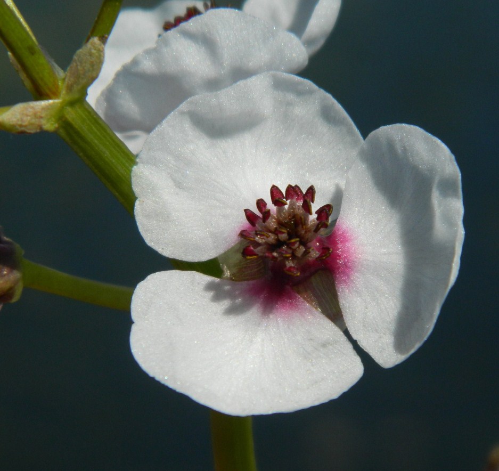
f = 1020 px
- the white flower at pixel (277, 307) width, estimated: 2.2 cm
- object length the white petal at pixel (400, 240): 1.5 cm
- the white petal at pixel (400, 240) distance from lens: 6.3 cm
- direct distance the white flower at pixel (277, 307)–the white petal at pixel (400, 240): 0.9 cm
